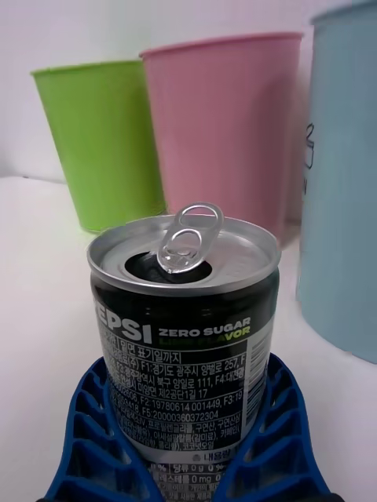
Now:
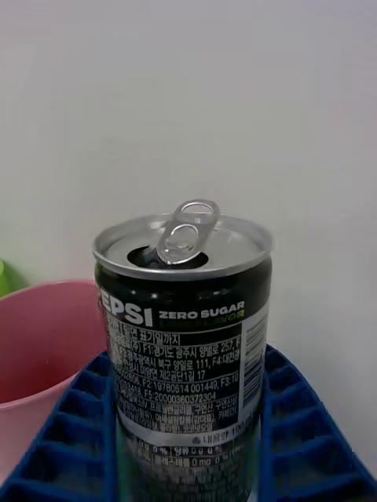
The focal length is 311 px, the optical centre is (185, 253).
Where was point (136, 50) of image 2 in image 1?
out of view
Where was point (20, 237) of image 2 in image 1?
[170, 21]
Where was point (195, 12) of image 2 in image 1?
out of view
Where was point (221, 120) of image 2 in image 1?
out of view
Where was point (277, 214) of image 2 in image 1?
out of view
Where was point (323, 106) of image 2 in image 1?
out of view
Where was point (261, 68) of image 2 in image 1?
out of view
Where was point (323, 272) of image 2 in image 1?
out of view
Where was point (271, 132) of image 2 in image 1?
out of view
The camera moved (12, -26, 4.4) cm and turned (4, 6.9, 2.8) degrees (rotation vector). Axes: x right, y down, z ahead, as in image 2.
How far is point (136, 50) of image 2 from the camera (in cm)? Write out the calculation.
In image 1: out of view, so can't triangulate
Depth by eye ≈ 21.0 cm
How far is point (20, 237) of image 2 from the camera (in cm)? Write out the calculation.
In image 1: (170, 21)
Lens distortion: too large to triangulate
Depth by eye ≈ 38.0 cm
